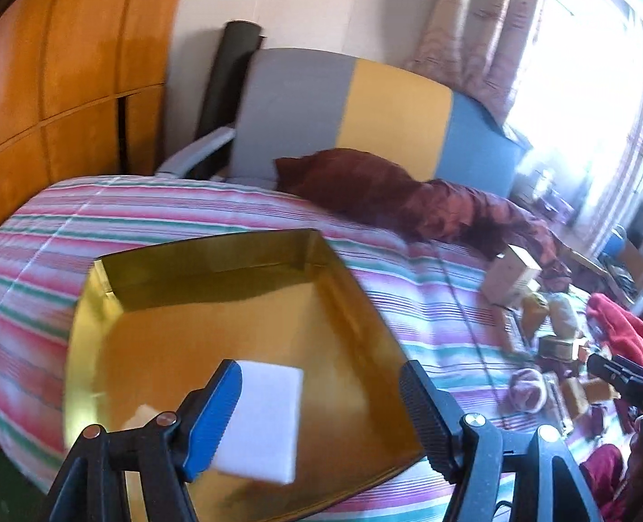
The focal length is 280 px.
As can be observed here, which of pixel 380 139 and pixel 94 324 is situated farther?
pixel 380 139

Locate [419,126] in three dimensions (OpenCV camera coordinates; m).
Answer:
(0.350, -0.490, 0.877)

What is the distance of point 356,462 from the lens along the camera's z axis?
17.8 centimetres

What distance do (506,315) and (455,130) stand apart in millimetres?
806

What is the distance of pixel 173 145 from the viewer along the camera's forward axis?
1175 millimetres

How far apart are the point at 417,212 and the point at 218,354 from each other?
1.158 ft

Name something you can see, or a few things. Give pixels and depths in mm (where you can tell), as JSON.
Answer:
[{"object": "gold tray", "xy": [362, 307], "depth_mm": 275}, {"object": "yellow sponge", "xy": [143, 413]}, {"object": "dark red cloth", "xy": [398, 194], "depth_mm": 426}, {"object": "white sponge", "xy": [267, 420], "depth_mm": 175}]

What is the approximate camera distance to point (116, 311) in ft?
0.78

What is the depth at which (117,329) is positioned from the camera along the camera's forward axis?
0.731 ft

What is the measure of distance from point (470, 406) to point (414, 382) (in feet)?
0.71

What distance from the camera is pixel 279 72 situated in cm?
82.4

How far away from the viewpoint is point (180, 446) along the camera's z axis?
57 mm

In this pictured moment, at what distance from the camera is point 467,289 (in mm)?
400

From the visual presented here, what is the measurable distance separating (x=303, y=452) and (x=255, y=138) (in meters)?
0.97

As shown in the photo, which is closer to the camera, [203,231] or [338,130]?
[203,231]

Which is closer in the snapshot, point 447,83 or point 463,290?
point 463,290

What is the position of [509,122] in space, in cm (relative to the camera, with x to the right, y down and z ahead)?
(74.5, -57.8, 82.5)

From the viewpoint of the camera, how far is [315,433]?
0.19 metres
